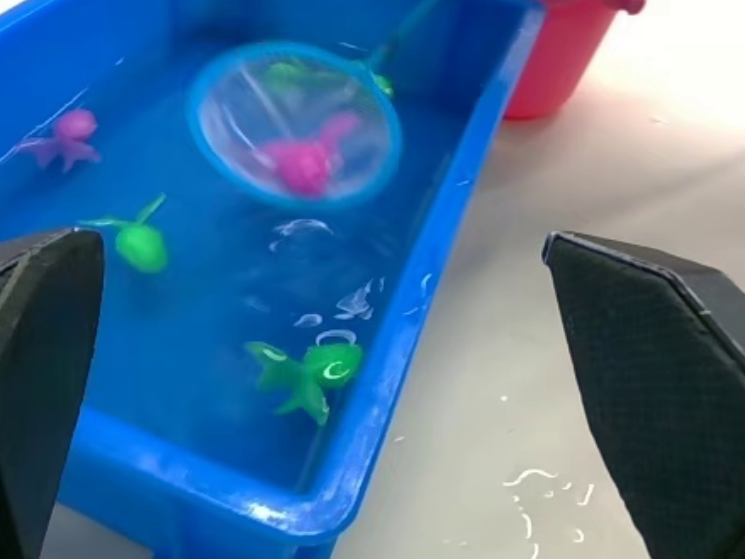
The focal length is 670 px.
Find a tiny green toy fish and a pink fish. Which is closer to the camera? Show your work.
Tiny green toy fish: pixel (330, 364), depth ≈ 22.4 cm
Pink fish: pixel (77, 124), depth ≈ 28.9 cm
Depths: 22.4 < 28.9
Answer: tiny green toy fish
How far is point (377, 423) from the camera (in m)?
0.154
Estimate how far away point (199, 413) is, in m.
0.216
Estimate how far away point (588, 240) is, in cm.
9.2
